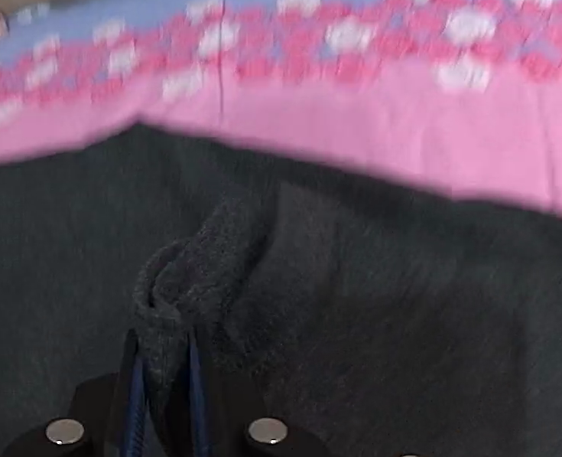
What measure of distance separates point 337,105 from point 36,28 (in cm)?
45.3

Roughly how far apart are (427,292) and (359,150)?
100 mm

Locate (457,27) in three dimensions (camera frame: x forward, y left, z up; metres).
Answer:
(0.306, -0.135, 0.142)

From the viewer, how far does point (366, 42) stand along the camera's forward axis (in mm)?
316

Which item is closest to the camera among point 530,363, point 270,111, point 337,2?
point 530,363

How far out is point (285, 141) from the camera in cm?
27.5

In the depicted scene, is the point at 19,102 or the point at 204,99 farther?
the point at 19,102

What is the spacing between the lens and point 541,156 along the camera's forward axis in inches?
8.97

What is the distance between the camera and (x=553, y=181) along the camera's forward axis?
0.217 m

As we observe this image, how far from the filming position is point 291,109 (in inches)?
11.45

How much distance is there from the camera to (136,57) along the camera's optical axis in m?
0.382

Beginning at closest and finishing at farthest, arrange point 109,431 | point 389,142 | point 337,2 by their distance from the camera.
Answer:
1. point 109,431
2. point 389,142
3. point 337,2

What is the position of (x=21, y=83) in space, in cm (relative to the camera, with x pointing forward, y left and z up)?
(42.0, 26.1, 15.3)

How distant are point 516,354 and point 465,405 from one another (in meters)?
0.030

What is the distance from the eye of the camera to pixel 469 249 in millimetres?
197

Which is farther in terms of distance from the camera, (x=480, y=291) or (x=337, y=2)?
(x=337, y=2)

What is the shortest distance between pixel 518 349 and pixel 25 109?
0.422 meters

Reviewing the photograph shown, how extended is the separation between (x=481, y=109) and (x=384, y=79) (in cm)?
6.7

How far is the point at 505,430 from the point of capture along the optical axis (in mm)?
148

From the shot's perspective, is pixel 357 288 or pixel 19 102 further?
pixel 19 102

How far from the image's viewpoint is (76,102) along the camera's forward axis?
0.362m

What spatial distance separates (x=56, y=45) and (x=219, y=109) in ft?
0.901

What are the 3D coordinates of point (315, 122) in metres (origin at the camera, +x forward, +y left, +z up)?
(0.279, -0.022, 0.063)
